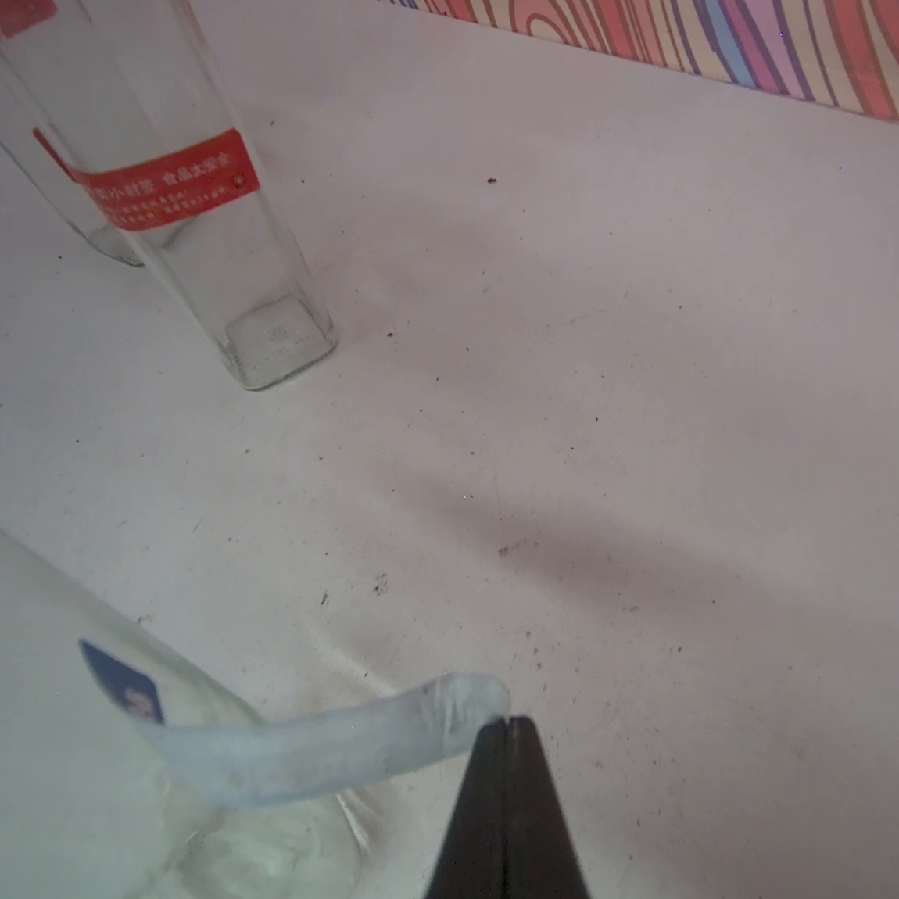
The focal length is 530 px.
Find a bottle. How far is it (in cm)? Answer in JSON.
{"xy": [97, 48], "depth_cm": 14.7}
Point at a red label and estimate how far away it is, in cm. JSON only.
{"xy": [155, 194], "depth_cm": 17.9}
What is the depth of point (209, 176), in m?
0.186
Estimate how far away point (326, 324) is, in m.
0.267
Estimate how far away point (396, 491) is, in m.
0.241
